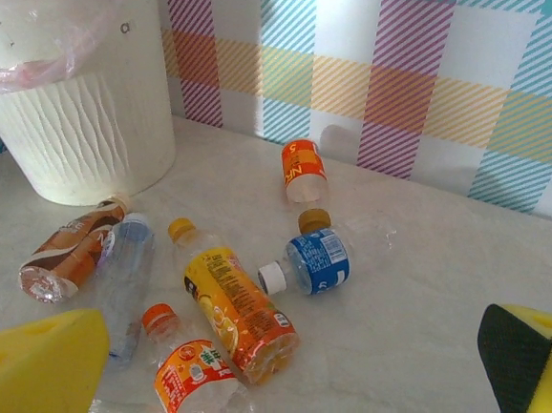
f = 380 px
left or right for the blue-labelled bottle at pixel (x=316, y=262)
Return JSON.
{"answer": "right"}

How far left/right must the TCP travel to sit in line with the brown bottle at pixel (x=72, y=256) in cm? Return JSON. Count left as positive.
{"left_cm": 22.8}

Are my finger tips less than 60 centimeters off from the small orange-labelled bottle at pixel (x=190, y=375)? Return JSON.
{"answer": true}

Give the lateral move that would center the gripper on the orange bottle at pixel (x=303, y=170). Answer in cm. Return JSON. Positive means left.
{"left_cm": -1.7}

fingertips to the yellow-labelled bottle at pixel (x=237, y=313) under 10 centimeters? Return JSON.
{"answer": false}

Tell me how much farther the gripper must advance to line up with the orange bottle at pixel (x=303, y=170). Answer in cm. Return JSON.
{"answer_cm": 39.4}

